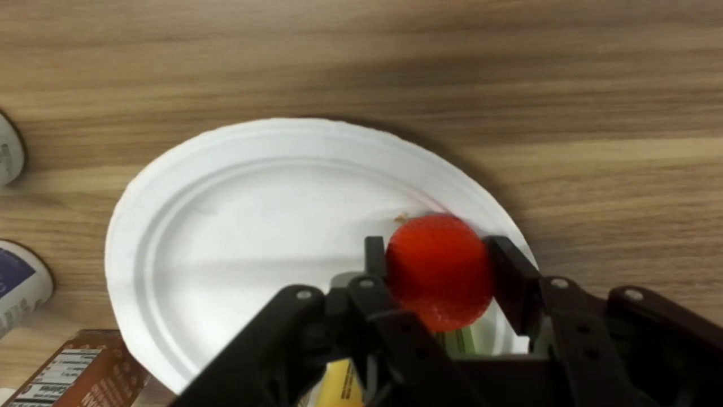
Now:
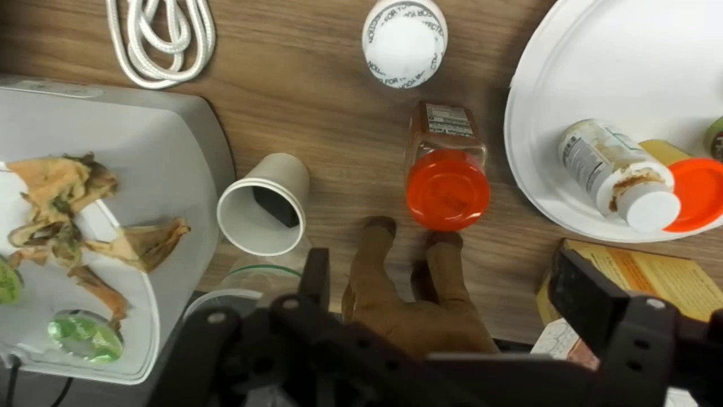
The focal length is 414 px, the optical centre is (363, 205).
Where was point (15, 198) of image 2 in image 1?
out of view
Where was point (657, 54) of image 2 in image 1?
[277, 259]
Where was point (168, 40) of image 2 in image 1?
out of view
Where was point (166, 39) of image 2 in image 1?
out of view
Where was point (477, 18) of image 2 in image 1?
[78, 253]
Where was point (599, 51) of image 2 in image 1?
[213, 266]
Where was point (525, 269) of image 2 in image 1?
out of view
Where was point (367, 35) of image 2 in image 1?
out of view
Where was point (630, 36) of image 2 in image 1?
[233, 247]
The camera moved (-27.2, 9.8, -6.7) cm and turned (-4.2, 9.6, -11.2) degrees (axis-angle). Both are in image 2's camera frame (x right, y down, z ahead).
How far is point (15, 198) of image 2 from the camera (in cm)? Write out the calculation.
Same point in image 1: out of view, so can't triangulate
Depth ≈ 19.0 cm
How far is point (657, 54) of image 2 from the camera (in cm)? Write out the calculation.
Same point in image 1: (277, 259)
Lens distortion: small
Without the rotation = (277, 259) rotated by (4.2, -9.6, 11.2) degrees = (196, 205)
Disparity in x = 196 − 657 = -461 px
Pixels from centre = 196 − 363 = -167 px
Depth = (focal length × move right − pixels from centre × move ahead) / disparity = (414 × (-27.2) − (-167) × (-6.7)) / (-461) = (-11260.8 − 1118.9) / (-461) = -12379.7 / (-461) = 26.9 cm
